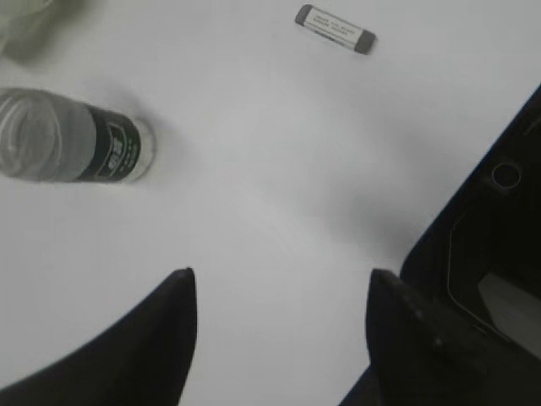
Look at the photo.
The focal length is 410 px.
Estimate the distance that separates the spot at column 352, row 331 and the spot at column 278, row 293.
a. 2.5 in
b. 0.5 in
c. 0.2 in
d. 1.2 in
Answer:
a.
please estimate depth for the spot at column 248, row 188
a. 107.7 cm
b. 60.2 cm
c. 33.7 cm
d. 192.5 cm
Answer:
c.
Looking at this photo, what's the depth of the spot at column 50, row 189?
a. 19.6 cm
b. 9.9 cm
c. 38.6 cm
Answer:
c.
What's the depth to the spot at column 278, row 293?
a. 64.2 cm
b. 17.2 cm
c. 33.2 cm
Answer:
c.
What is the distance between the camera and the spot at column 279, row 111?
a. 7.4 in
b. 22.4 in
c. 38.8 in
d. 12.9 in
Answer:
d.
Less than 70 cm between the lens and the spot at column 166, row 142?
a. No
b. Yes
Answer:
b.
